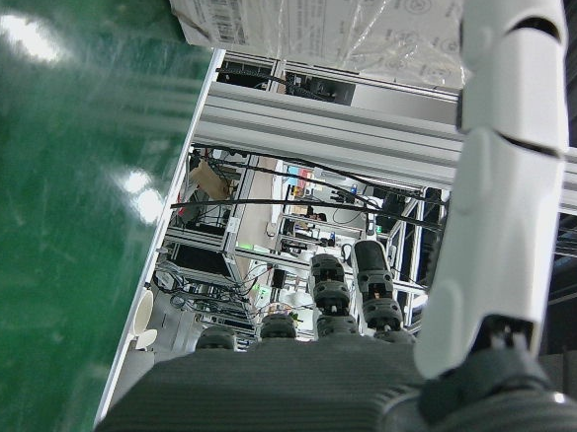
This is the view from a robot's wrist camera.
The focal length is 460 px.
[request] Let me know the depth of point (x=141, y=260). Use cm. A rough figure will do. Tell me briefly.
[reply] Estimated at 26 cm.
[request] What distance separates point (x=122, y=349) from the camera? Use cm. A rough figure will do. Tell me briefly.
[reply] Approximately 26 cm.
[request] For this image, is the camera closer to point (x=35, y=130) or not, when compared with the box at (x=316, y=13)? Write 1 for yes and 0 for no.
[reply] 1
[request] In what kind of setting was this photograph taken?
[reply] It was taken in an indoor workshop or laboratory with metal framing and equipment.
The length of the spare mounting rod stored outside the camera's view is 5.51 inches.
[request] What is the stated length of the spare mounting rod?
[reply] 5.51 inches
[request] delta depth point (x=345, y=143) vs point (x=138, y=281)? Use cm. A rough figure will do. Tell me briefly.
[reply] I'd say 20 cm.
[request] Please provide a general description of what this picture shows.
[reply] A robotic hand with dark, jointed fingers and a large white and black digit appears in the foreground beside a glossy green surface, with a clear plastic-wrapped item at the top and a cluttered workspace of metal frames and cables behind.
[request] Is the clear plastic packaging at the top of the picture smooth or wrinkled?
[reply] The clear plastic packaging is wrinkled.
